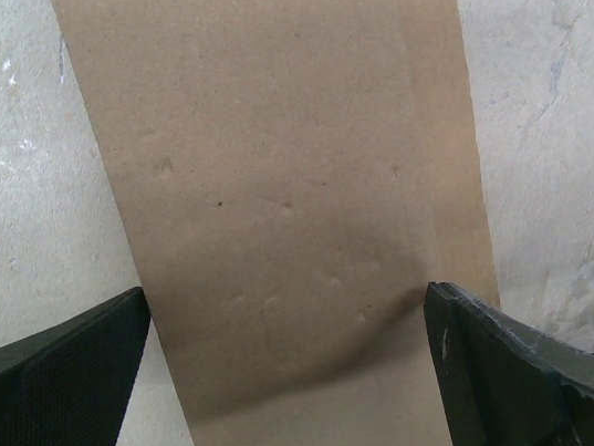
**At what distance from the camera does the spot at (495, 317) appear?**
4.4 in.

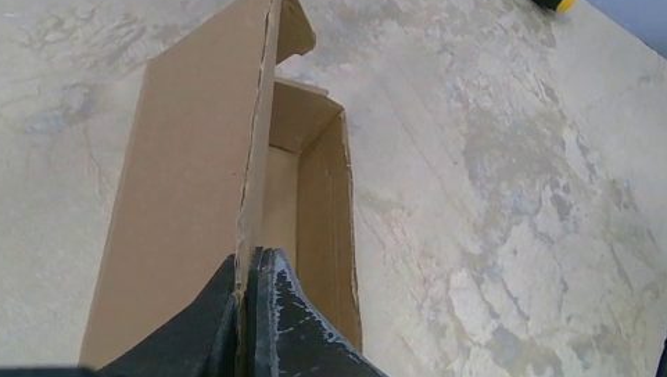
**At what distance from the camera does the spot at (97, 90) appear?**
13.1 in.

